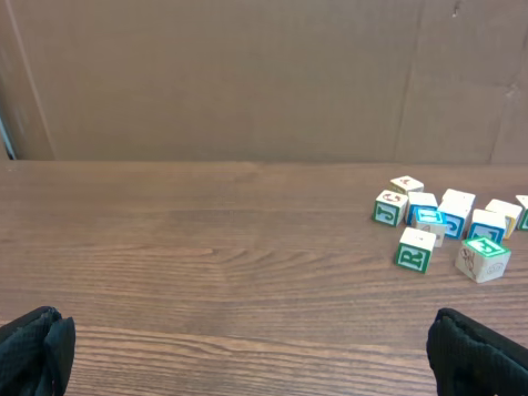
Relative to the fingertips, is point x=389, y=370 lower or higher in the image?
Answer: lower
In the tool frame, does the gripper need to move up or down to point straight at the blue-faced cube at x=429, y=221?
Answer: down
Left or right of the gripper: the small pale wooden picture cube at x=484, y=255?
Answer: right
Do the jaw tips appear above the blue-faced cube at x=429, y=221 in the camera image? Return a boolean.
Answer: false
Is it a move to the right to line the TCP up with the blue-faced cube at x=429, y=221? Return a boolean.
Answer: true
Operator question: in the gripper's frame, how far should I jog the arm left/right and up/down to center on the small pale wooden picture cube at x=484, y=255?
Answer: 228 millimetres to the right; 119 millimetres down
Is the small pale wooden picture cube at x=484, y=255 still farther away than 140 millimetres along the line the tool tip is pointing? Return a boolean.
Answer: true
